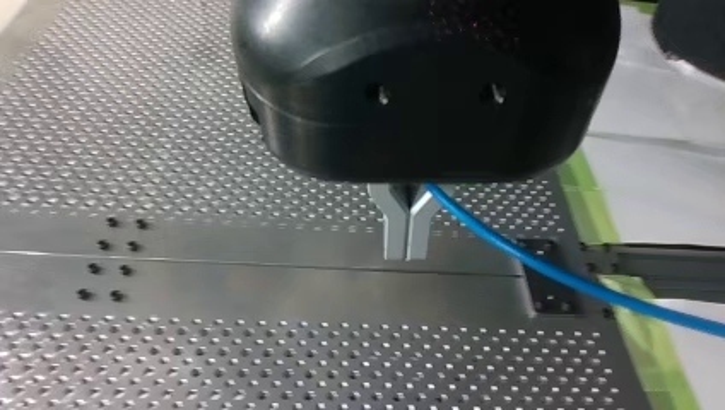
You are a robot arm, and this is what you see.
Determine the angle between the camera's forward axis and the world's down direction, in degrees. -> 43 degrees
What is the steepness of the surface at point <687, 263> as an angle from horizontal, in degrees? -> 2 degrees
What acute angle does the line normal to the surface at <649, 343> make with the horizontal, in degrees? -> 88 degrees
